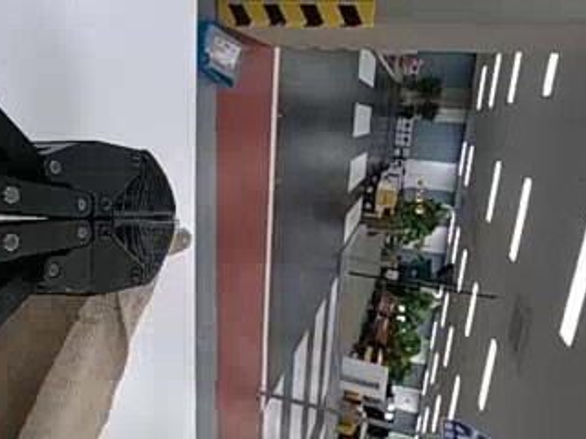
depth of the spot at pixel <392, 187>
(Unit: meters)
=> 8.678 m from the camera.
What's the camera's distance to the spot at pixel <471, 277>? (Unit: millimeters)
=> It's 9236 mm away.
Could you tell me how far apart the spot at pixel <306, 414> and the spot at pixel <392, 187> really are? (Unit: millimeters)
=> Around 5014 mm, point to point.
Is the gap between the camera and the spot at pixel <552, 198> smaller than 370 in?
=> Yes.
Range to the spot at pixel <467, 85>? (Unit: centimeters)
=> 1381.1 cm, roughly.
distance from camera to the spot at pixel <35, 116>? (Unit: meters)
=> Roughly 0.306 m.
